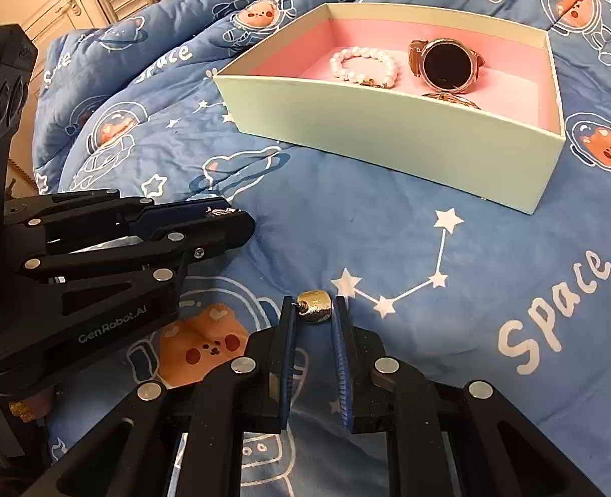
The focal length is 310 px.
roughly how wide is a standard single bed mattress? About 90 cm
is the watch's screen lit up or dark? The watch's screen is dark.
depth of the small gold earring located at <315, 306>
Tell me briefly. Approximately 12.2 centimeters.
Quick one: depth of the box located at <393, 138>? Tell me briefly. It's 13.7 centimeters away.
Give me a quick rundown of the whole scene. Two black grippers are working over a blue space-themed bedspread with bears, stars and lettering on it. One holds a small gold-coloured item between its jaws. Behind them is a pale box with a pink interior holding a beaded bracelet and a watch.
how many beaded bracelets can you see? There is one beaded bracelet.
Say the depth of the spot at pixel <89, 290>. Tell me briefly. Estimated at 8.1 centimeters.
